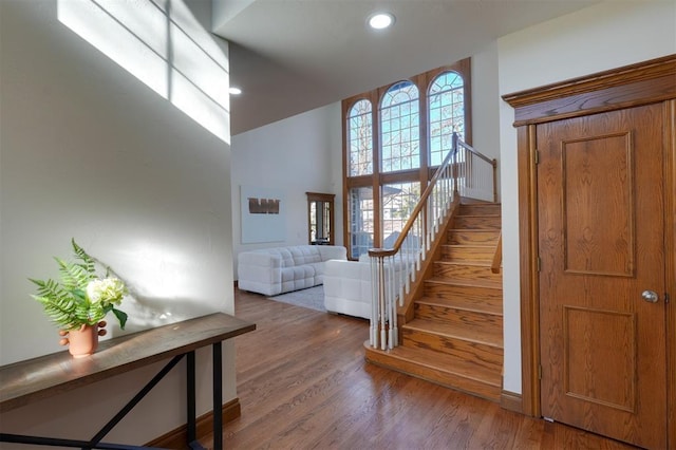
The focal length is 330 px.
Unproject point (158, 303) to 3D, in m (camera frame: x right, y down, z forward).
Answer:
(-0.99, 0.44, 1.84)

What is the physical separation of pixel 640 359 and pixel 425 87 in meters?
7.90

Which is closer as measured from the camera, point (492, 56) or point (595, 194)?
point (595, 194)

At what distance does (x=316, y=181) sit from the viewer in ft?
32.5

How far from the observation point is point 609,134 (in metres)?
1.89

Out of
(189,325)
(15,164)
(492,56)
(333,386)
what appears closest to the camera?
(15,164)

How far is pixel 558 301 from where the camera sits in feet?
6.83

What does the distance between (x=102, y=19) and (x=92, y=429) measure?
200 centimetres

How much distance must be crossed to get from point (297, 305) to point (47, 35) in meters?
4.42

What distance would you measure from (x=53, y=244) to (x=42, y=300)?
0.95 feet

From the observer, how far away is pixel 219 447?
174cm

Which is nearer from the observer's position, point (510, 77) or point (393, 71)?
point (510, 77)

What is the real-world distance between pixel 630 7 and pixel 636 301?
161cm

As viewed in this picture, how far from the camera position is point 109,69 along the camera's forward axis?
1.68m

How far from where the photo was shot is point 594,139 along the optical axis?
6.39 feet

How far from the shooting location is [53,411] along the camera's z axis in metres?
1.47

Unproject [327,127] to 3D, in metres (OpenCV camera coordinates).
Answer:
(-0.31, -3.06, 10.43)

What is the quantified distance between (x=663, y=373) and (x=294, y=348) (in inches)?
111

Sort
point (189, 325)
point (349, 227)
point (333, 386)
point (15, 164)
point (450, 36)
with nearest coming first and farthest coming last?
1. point (15, 164)
2. point (189, 325)
3. point (450, 36)
4. point (333, 386)
5. point (349, 227)

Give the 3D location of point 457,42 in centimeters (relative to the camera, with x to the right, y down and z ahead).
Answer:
(82, -124, 227)

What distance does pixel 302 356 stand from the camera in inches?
128

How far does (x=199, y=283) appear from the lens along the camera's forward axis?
6.70 ft

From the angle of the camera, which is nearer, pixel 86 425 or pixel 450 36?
pixel 86 425
